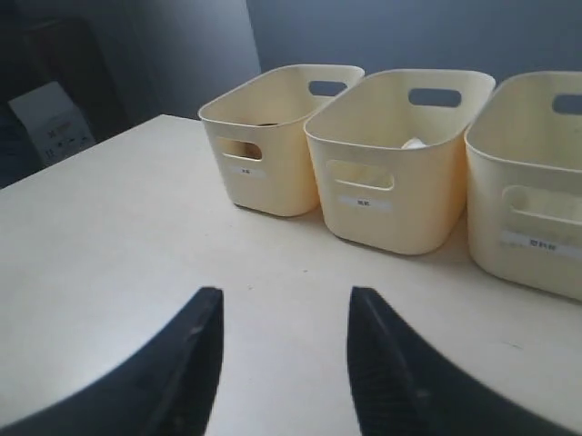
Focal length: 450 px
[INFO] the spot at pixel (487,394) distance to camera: 0.072 metres
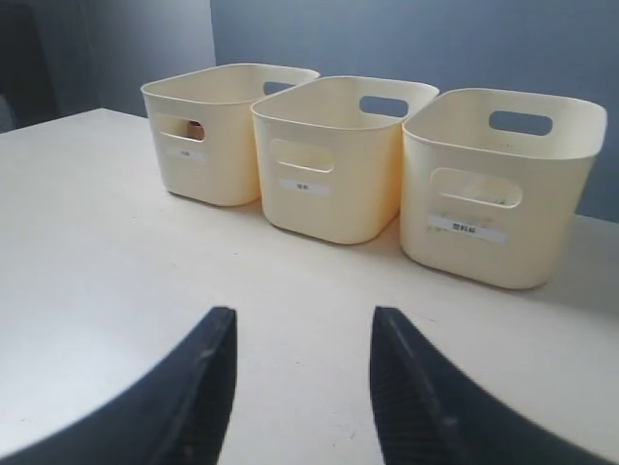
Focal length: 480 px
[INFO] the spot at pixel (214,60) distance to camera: 1.322 metres
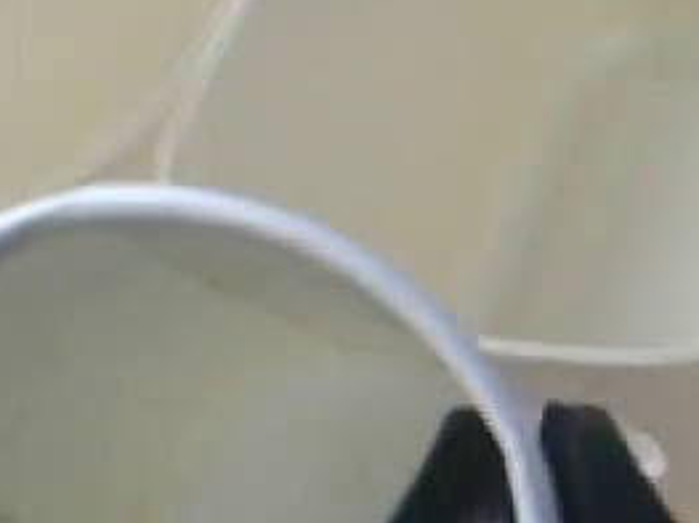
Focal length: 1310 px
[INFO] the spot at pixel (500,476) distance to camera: 0.102 metres
